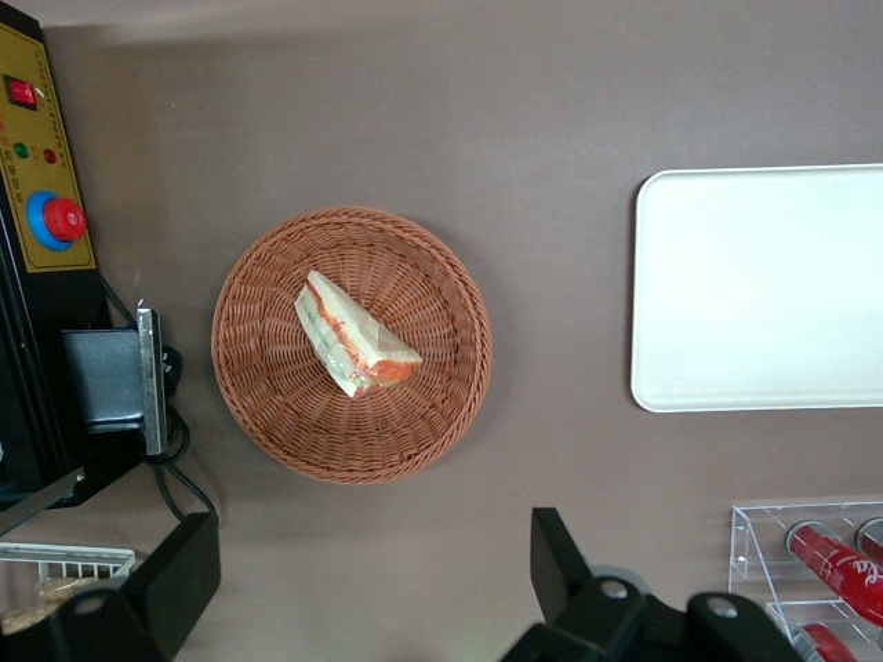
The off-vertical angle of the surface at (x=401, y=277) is 87 degrees.
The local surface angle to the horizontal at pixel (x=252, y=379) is 59 degrees.
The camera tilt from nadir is 10 degrees.
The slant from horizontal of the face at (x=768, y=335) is 0 degrees.
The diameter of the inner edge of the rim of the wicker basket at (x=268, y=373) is 27.4 cm.
